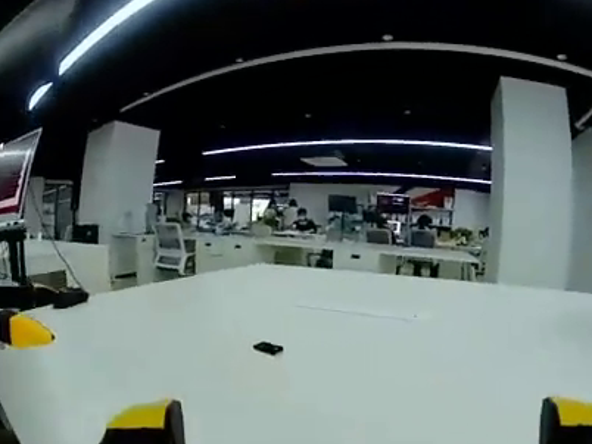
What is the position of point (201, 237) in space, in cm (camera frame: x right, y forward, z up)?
(-106.2, 334.2, -14.2)

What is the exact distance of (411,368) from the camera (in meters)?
0.35

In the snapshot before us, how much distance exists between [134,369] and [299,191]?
5.00 meters

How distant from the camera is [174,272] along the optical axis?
11.181ft

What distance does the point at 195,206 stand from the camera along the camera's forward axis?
18.968 ft

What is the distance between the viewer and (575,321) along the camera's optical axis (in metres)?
0.51

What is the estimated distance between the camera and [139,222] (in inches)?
181.66

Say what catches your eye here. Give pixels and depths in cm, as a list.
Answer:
- buckle (270, 350): 41.6 cm

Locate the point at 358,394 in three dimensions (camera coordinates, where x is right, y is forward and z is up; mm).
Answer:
(61, 286, -183)

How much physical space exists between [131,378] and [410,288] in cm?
88.2

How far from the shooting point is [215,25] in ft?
8.44

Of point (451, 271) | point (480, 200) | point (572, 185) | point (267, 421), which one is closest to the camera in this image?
point (267, 421)

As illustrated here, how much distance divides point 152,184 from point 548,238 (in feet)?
18.13

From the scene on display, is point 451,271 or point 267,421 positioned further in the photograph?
point 451,271

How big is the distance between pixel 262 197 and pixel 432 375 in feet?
16.88

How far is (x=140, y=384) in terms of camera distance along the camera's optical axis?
283 mm

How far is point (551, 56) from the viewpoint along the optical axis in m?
1.76

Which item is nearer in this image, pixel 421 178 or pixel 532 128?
pixel 532 128
